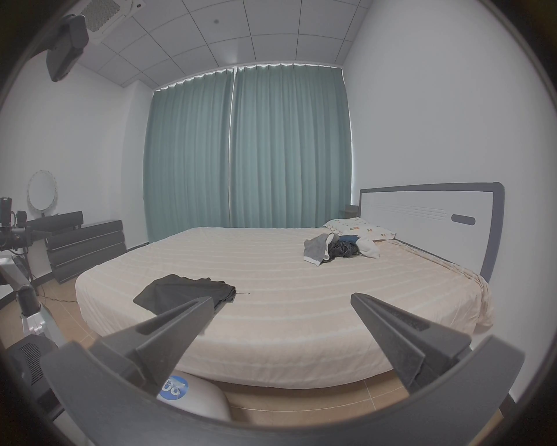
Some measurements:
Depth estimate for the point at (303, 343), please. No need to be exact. 12 in
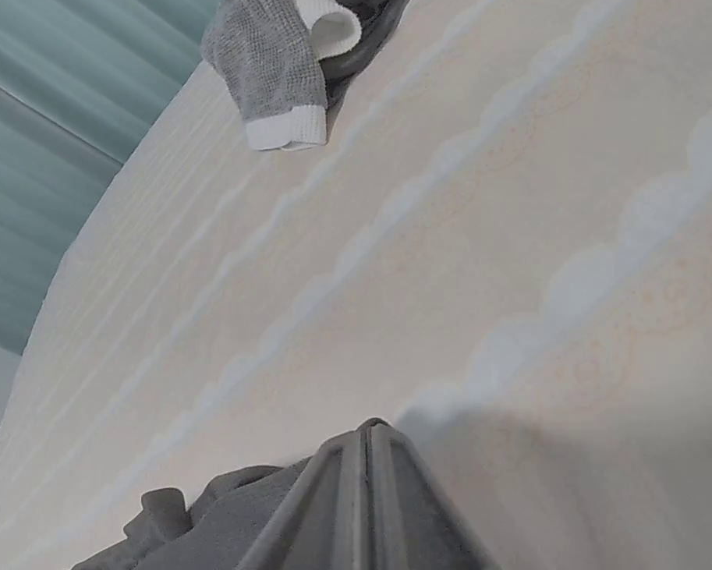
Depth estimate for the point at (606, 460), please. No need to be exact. 3 in
